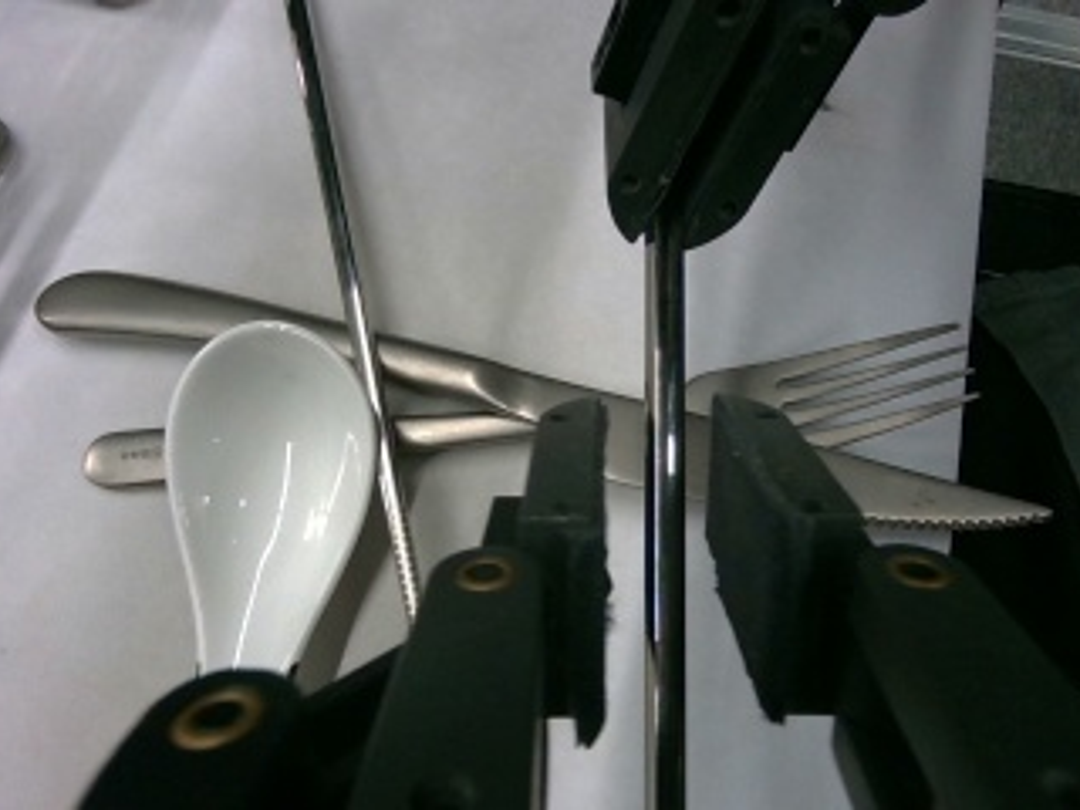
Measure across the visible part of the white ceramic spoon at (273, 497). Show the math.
Physical size ≈ 4.2 cm
Edge pixels: (170, 497), (372, 497)
Size in the image = 372 − 170 = 202 px
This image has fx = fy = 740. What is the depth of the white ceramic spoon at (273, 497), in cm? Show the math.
Depth = focal length × physical size / size in the image = 740 × 4.2 / 202 = 15.4 cm
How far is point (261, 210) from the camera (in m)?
0.187
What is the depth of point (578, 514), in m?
0.076
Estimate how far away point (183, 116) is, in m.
0.195
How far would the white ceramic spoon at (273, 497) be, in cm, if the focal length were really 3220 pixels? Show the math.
Depth = focal length × physical size / size in the image = 3220 × 4.2 / 202 = 67.0 cm
